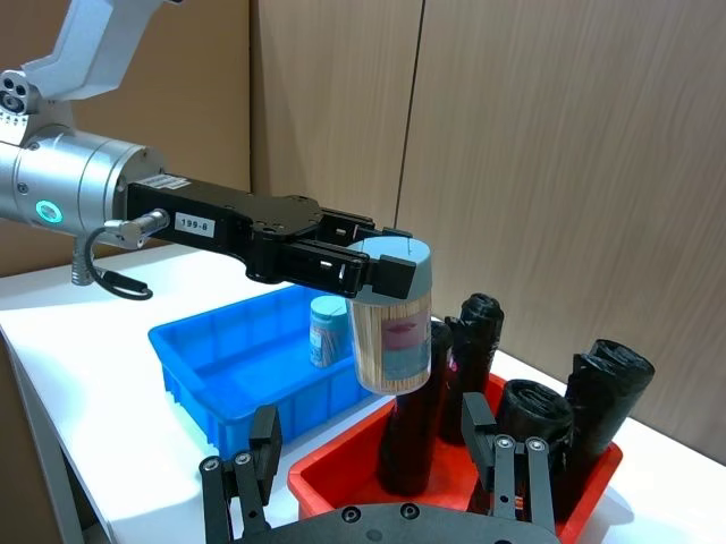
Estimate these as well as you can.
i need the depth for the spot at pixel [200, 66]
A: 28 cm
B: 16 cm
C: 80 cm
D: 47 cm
C: 80 cm
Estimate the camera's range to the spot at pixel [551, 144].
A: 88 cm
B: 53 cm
B: 53 cm
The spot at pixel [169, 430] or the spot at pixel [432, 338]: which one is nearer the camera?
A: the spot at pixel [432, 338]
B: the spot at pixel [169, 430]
A: the spot at pixel [432, 338]
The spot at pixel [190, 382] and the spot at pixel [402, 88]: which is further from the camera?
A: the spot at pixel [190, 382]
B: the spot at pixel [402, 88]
B: the spot at pixel [402, 88]
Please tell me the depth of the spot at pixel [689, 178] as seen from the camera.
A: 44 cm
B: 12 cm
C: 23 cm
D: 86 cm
A: 44 cm
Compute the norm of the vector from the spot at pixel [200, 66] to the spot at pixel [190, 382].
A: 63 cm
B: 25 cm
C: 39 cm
A: 63 cm
